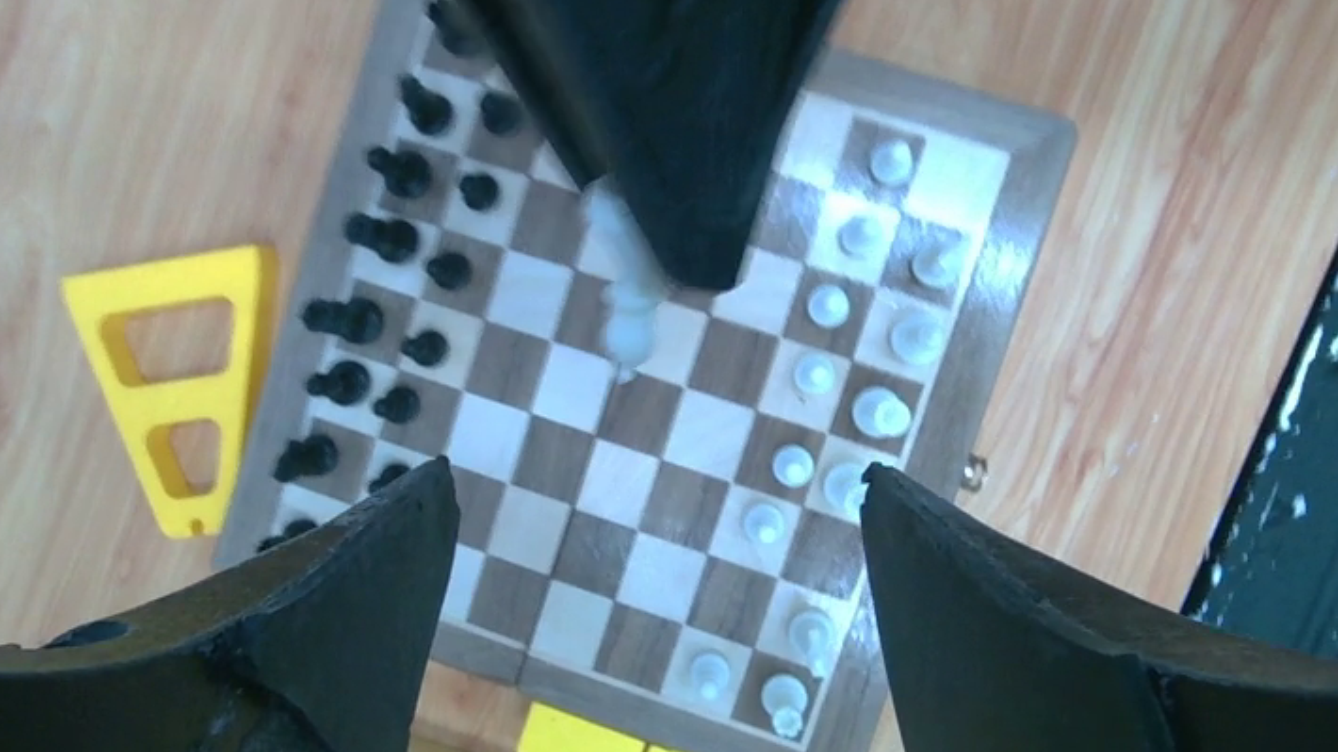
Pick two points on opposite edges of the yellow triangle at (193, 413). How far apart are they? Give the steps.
Physical size ≈ 12.3 cm
Edge pixels: (167, 261), (214, 532)
Size in pixels = sqrt((214 - 167)^2 + (532 - 261)^2) = 275 px
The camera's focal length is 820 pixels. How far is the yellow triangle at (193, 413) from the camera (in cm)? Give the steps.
Distance from the camera = focal length * physical size / size in pixels = 820 * 12.3 / 275 = 36.7 cm
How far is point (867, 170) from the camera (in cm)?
32.1
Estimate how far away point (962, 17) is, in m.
0.340
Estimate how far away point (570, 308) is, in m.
0.332
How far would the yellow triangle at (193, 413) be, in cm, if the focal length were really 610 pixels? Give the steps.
Distance from the camera = focal length * physical size / size in pixels = 610 * 12.3 / 275 = 27.3 cm
